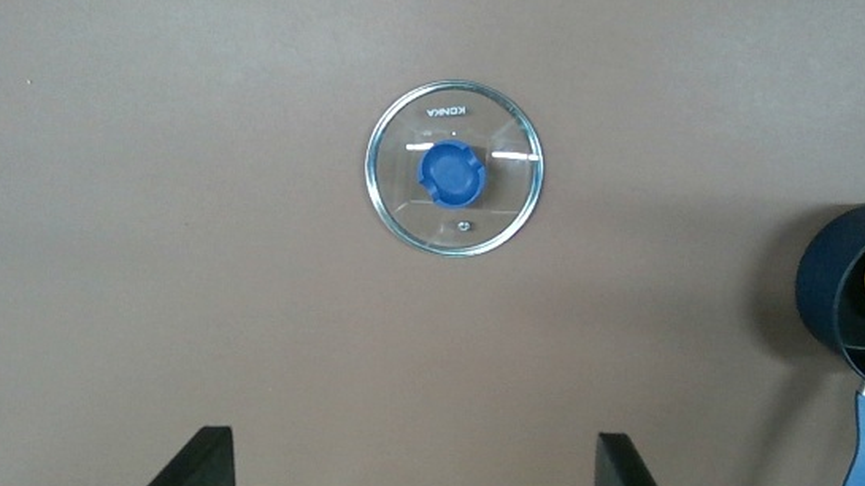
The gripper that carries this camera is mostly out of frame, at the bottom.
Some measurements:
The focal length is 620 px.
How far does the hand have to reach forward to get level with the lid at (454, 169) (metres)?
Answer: Estimated 0.398 metres.
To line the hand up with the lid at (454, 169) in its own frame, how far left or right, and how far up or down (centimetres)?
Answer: You'd move 1.0 centimetres to the right and 8.7 centimetres up.
